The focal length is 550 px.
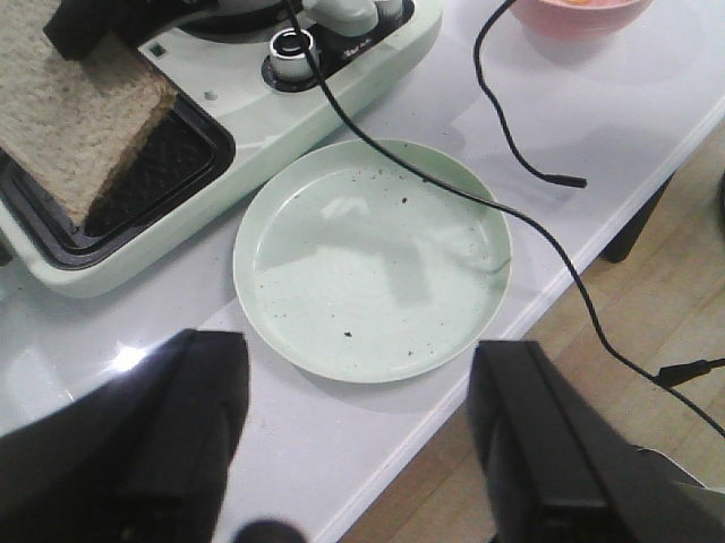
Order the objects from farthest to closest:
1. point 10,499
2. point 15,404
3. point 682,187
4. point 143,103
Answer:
1. point 682,187
2. point 15,404
3. point 143,103
4. point 10,499

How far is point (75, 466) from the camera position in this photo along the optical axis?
68 millimetres

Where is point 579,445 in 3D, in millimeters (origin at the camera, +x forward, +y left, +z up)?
(81, -31, -29)

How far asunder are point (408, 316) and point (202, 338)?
0.260 m

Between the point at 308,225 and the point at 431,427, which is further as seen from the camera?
the point at 308,225

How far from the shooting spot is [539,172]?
40.9cm

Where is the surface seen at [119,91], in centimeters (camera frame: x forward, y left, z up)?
(30.7, 13.4, 8.5)

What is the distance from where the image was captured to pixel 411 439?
32.8cm

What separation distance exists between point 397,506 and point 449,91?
2.633 ft

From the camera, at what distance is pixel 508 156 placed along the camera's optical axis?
42.5 centimetres

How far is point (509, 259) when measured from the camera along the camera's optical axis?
1.178 feet

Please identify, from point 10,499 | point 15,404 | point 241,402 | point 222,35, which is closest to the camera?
point 10,499

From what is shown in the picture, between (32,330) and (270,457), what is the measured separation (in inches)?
7.41

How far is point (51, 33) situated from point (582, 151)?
35.4 centimetres

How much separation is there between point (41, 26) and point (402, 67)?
23.7cm

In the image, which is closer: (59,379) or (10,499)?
(10,499)

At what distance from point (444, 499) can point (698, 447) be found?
1.538 ft

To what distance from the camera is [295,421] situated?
1.106 feet

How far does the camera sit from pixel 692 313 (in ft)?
3.726

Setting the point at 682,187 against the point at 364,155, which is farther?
the point at 682,187

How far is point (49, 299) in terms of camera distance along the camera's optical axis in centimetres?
38.9

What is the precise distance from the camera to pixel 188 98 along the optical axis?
1.285ft

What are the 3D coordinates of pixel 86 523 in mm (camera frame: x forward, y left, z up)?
(68, 34, -34)
